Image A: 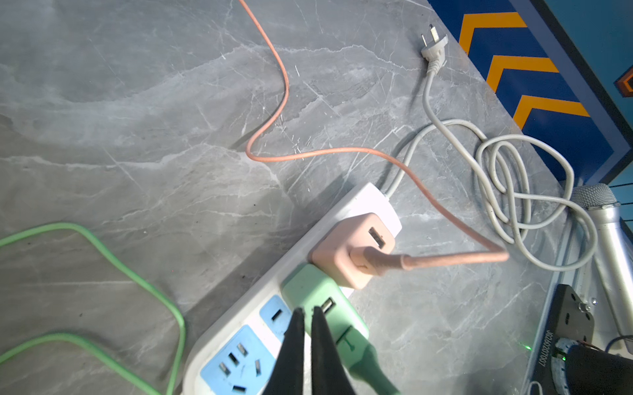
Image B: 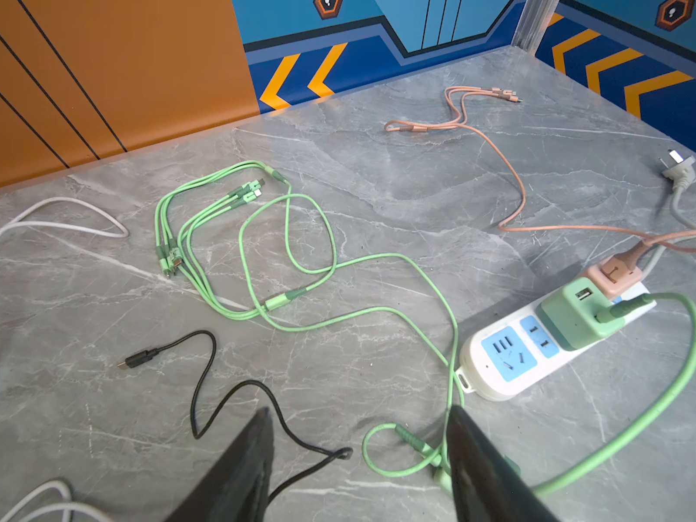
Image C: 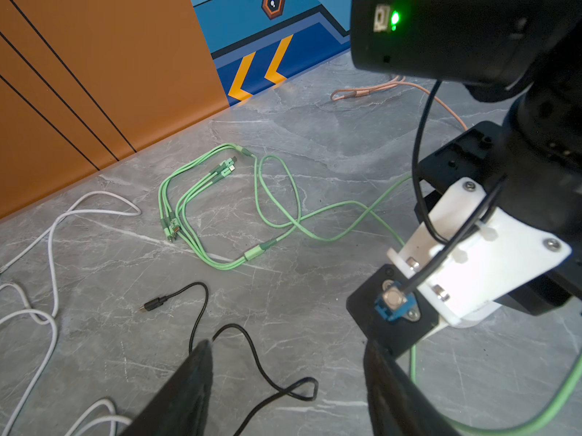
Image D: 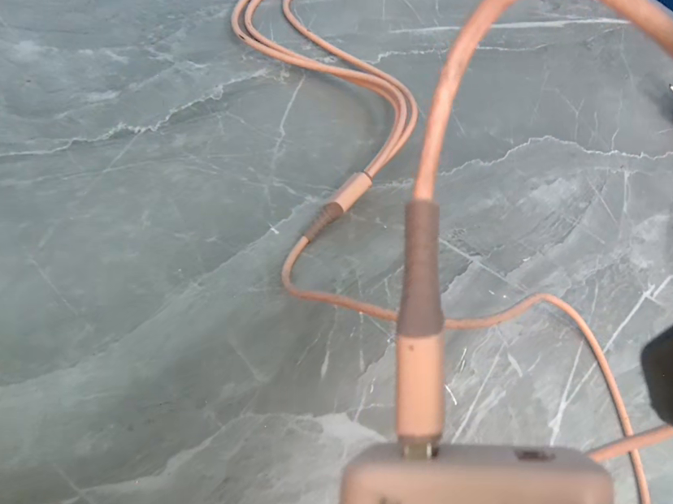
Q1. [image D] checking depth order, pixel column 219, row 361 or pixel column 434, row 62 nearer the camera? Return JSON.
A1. {"answer": "pixel column 219, row 361"}

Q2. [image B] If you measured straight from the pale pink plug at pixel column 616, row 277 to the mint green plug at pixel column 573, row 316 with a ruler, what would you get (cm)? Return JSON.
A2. {"answer_cm": 4.3}

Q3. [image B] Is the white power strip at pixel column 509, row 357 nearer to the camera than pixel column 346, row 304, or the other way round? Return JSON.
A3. {"answer": "white power strip at pixel column 509, row 357"}

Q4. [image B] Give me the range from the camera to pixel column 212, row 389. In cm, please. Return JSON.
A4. {"answer_cm": 25.4}

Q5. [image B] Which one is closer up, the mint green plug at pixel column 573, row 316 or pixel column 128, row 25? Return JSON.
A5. {"answer": "mint green plug at pixel column 573, row 316"}

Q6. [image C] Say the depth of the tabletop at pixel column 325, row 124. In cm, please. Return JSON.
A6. {"answer_cm": 39.8}

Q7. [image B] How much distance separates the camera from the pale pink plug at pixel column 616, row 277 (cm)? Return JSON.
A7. {"answer_cm": 21.0}

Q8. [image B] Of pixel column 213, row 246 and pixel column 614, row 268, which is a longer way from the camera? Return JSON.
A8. {"answer": "pixel column 213, row 246"}

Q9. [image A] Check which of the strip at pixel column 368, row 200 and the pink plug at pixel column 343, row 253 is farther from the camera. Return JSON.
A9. {"answer": "strip"}

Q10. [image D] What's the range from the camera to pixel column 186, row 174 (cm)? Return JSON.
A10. {"answer_cm": 29.0}

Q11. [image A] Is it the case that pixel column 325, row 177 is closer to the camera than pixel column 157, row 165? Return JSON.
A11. {"answer": false}

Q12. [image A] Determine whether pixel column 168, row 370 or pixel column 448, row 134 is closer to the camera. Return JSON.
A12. {"answer": "pixel column 168, row 370"}

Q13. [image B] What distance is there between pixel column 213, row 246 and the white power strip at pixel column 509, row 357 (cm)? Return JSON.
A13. {"answer_cm": 30.7}

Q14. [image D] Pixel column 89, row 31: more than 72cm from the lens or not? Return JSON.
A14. {"answer": false}

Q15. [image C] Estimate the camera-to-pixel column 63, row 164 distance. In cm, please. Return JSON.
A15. {"answer_cm": 42.7}

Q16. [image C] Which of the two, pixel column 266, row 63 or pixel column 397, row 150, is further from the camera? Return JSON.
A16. {"answer": "pixel column 266, row 63"}

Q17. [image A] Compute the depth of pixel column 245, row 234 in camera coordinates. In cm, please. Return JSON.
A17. {"answer_cm": 17.9}

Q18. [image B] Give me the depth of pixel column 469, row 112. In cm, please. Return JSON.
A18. {"answer_cm": 46.1}

